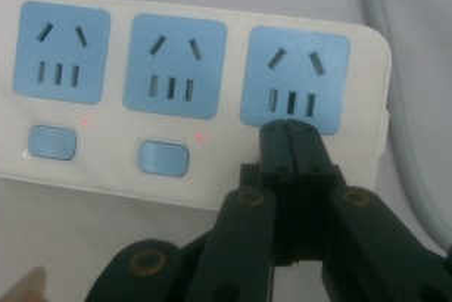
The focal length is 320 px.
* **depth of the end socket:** 10.9 centimetres
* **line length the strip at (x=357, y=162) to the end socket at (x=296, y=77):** 3.6 centimetres
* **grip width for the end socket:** 3.5 centimetres
